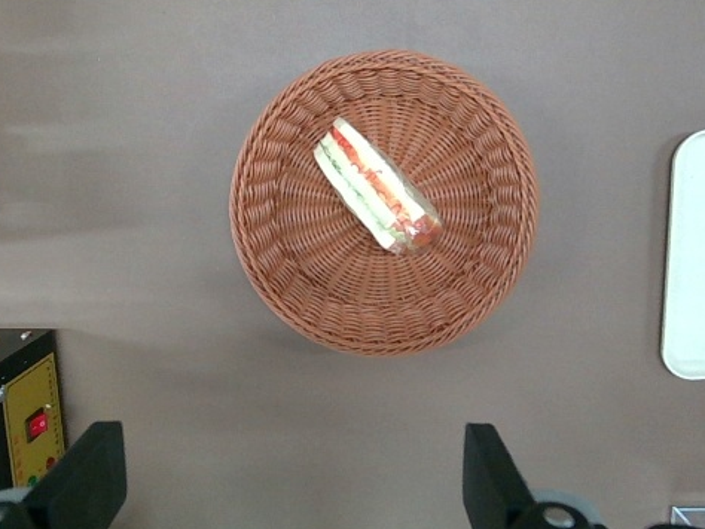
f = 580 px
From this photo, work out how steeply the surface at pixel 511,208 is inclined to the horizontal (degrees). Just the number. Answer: 61
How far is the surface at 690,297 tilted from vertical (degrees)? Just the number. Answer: 90
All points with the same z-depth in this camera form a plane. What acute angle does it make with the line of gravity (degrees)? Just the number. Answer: 78
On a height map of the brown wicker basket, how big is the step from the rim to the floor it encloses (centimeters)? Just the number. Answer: 4.8
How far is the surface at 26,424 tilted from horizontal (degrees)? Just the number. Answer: 89
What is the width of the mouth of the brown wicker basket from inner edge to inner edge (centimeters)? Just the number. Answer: 27.3
